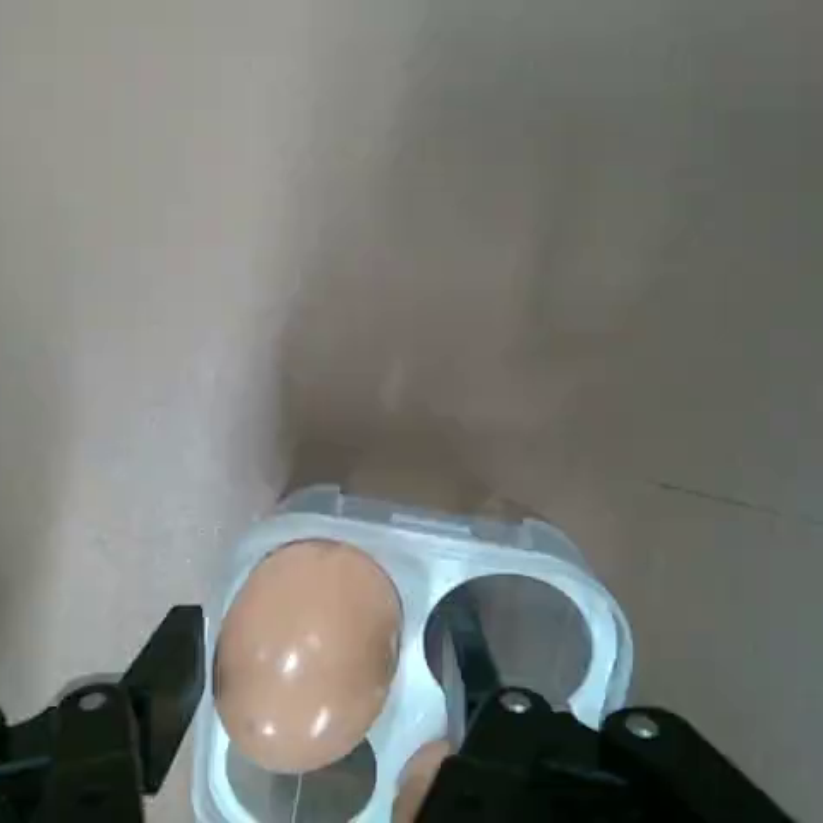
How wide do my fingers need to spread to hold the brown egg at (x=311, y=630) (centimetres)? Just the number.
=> 3.9
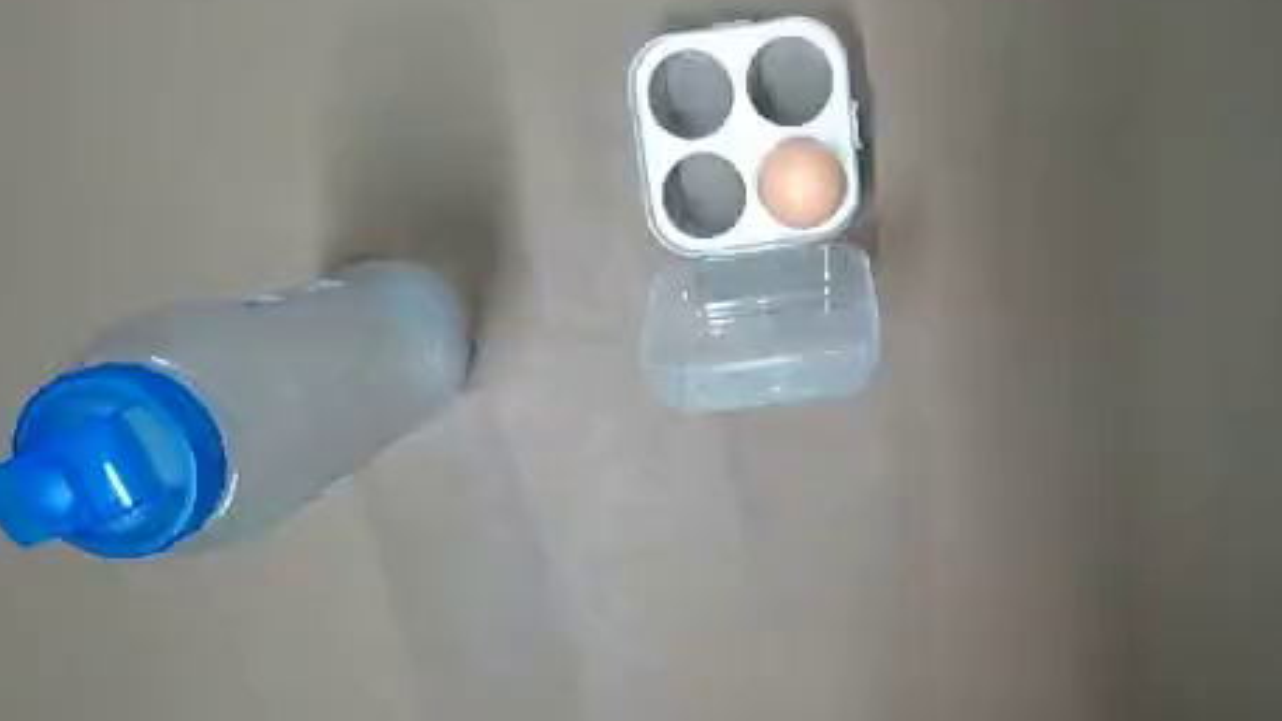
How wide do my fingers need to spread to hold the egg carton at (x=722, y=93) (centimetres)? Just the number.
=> 10.3
